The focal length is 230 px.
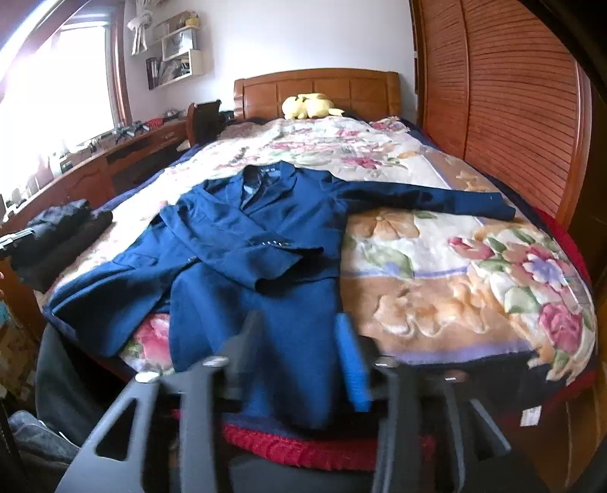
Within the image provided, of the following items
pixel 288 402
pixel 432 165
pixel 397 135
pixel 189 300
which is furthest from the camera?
pixel 397 135

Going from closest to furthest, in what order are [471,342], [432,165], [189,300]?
[471,342] < [189,300] < [432,165]

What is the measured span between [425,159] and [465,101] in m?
0.523

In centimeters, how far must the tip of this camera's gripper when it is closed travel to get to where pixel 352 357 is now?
5.1

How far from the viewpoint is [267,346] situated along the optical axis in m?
0.206

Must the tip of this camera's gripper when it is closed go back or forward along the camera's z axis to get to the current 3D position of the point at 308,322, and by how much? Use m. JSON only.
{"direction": "forward", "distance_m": 0.097}

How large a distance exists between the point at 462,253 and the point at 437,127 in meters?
1.197

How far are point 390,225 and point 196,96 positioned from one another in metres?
2.326

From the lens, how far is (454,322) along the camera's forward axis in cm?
22.1

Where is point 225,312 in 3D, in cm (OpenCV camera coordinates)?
(-8.3, 5.7, 22.9)

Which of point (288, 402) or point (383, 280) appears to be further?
point (383, 280)

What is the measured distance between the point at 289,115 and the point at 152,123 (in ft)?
3.876

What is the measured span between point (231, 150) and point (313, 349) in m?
1.145

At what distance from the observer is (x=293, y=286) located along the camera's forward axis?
0.273m

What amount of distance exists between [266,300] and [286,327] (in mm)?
47

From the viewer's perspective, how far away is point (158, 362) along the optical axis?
7.68 inches

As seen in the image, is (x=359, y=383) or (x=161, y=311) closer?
(x=359, y=383)

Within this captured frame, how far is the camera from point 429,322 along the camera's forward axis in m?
0.227

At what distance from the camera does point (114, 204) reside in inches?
25.73

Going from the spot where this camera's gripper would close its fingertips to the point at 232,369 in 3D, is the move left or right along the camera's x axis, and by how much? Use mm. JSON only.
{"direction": "left", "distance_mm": 26}

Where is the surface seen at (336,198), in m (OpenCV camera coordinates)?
(0.062, -0.121, 0.462)

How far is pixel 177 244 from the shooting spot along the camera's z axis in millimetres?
379

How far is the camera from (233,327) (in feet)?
0.700

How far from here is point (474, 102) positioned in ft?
2.048

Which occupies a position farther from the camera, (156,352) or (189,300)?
(189,300)

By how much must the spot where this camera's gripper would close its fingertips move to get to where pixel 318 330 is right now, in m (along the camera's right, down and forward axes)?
(0.012, 0.033, 0.088)

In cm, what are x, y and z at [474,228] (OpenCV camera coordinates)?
(32.4, -5.7, 36.3)
